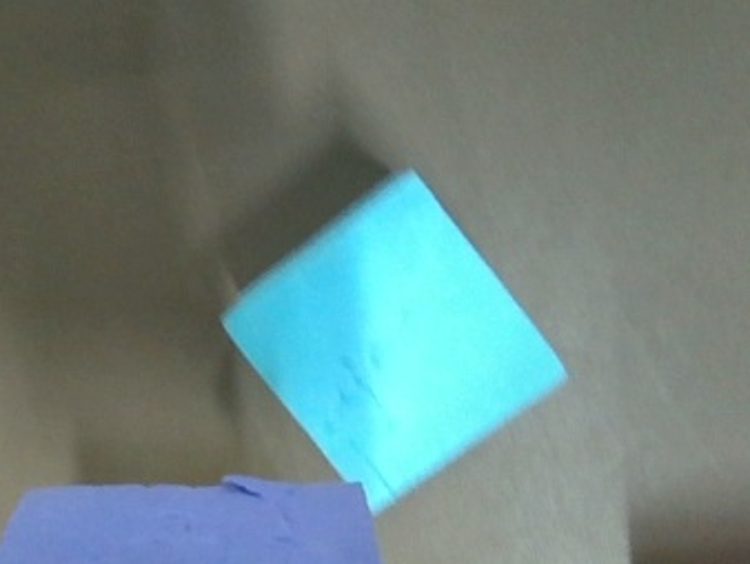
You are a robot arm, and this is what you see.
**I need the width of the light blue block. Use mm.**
58 mm

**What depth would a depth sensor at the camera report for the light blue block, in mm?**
206 mm

